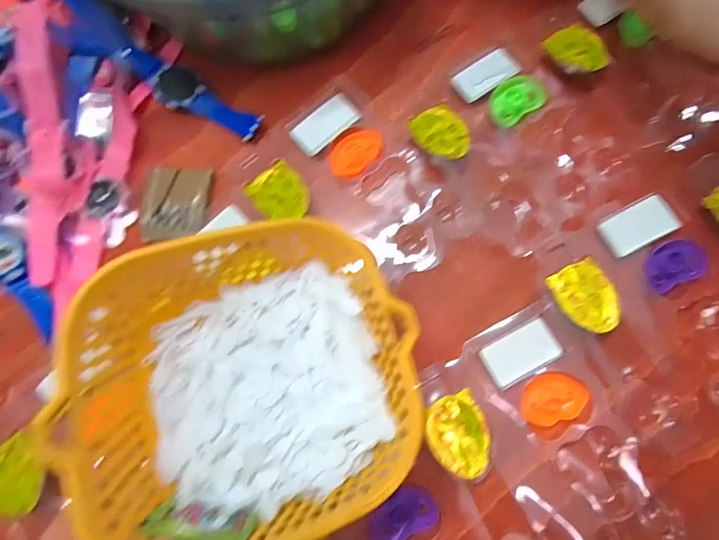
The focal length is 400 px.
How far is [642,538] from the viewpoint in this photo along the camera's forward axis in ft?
0.783

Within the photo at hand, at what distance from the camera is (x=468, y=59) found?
34.6 cm

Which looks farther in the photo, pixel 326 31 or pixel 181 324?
pixel 326 31

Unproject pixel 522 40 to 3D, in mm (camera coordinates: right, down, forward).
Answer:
(143, -200, 336)

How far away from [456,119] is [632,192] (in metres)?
0.148

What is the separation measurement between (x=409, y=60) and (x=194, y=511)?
1.198ft

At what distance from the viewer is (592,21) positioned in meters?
0.340

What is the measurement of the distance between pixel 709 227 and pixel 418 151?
23.3cm

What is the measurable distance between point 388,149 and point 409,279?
113 mm

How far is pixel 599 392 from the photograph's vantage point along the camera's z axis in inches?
10.22

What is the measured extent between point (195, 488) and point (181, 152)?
273mm

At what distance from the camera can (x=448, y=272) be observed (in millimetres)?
306

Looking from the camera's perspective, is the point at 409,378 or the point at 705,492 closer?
the point at 409,378

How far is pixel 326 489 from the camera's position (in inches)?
8.61

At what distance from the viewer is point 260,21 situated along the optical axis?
315mm

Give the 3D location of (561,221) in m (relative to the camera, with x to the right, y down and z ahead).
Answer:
(0.159, -0.038, 0.299)

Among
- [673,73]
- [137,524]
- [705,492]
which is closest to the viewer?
[137,524]

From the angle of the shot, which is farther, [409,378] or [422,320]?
[422,320]

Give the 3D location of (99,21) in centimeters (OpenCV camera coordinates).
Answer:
(-21.4, -20.8, 36.5)

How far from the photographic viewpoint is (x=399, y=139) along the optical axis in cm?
33.6

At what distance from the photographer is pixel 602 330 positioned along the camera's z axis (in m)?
0.264

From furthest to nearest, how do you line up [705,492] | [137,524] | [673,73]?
[673,73]
[705,492]
[137,524]

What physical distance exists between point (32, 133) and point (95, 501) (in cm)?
29.1
